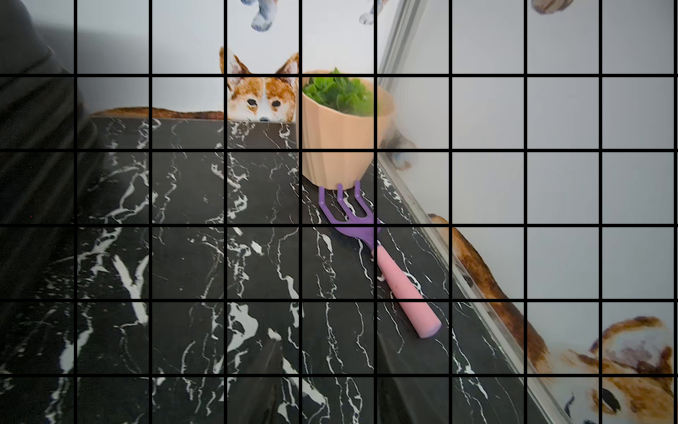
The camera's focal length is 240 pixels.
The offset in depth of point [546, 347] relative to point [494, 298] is -0.05 metres.
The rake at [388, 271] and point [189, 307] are 0.21 metres apart.
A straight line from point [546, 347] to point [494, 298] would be 0.07 metres long.
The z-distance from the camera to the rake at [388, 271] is 0.28 metres.
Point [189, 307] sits 0.22 metres from the camera.
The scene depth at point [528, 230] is 0.30 metres.
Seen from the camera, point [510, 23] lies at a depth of 0.30 metres.
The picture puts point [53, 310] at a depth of 0.20 metres.
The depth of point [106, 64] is 0.38 metres.
